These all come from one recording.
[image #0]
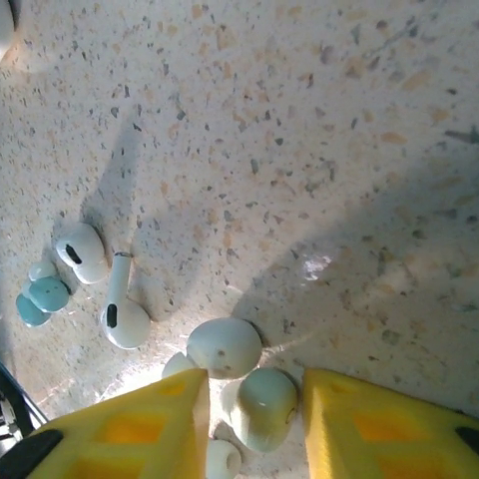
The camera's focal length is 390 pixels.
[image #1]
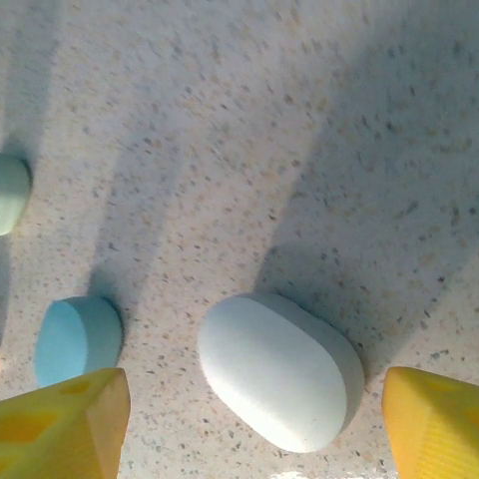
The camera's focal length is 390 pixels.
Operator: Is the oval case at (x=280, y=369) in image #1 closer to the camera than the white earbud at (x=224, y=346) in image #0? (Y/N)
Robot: N
